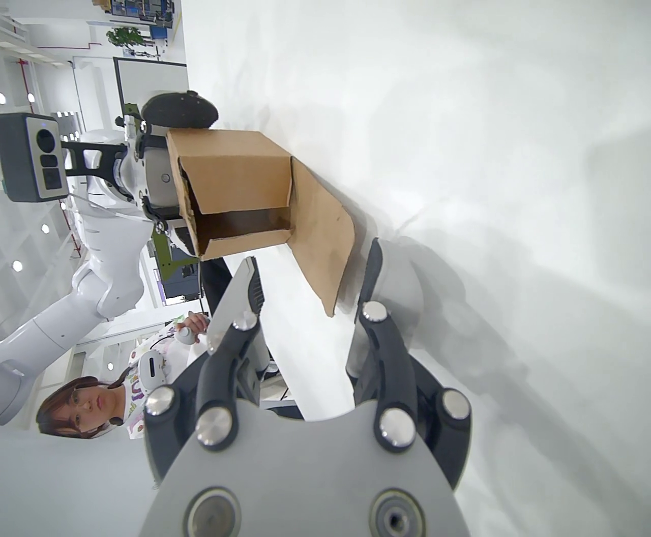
[request] Which is farther away in this picture, the surface at x=414, y=322 or the carton at x=238, y=178?
[reply] the carton at x=238, y=178
[request] Which is farther away in this picture, the surface at x=512, y=407 or the surface at x=369, y=192?
[reply] the surface at x=369, y=192
[request] Which is farther away in this picture, the surface at x=294, y=142 or the surface at x=543, y=448?
[reply] the surface at x=294, y=142
[request] Which is farther away in this picture, the surface at x=323, y=190 or the surface at x=384, y=395?
[reply] the surface at x=323, y=190
[request] How long would a straight line from the surface at x=369, y=192 to the carton at x=238, y=178 be?
[reply] about 96 mm
[request] Quick check: how far is the surface at x=323, y=190 from the surface at x=384, y=395?
[reply] about 115 mm
